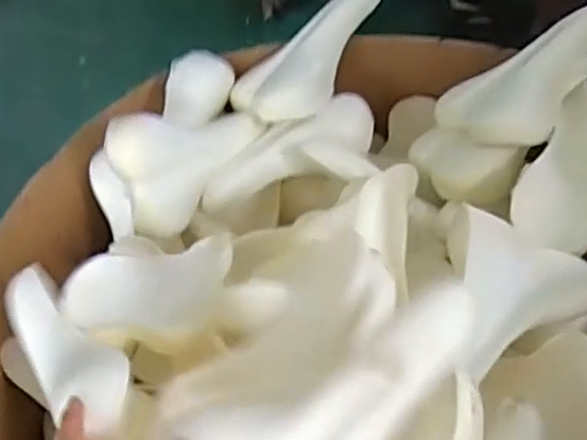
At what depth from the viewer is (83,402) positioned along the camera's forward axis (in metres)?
0.546

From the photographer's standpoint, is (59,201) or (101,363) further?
(59,201)

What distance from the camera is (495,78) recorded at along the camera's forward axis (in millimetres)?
918

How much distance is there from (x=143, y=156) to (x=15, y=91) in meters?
1.444

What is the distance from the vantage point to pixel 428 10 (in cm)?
232.6

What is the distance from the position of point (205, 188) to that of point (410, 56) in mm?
367

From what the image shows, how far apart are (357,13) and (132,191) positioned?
1.312ft

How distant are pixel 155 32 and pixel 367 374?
2026mm

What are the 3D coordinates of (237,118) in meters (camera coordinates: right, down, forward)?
(-0.079, -0.142, 1.007)

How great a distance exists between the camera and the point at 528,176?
2.678 feet

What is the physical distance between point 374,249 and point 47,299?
31.7 cm

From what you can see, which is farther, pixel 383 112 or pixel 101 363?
pixel 383 112

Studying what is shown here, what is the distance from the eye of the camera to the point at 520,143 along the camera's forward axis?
0.884 meters

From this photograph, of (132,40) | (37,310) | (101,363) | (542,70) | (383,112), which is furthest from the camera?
(132,40)

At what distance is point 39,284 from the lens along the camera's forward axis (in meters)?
0.693

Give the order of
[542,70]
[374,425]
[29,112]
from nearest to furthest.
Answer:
[374,425]
[542,70]
[29,112]

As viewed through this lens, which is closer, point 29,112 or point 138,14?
point 29,112

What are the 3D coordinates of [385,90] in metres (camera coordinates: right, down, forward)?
(0.139, -0.195, 1.090)

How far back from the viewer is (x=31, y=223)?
878 millimetres

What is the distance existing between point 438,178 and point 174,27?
5.250 feet

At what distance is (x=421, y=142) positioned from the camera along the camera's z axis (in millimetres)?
961

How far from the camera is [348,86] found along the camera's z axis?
3.557ft

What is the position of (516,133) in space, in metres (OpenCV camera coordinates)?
(0.272, -0.106, 0.886)
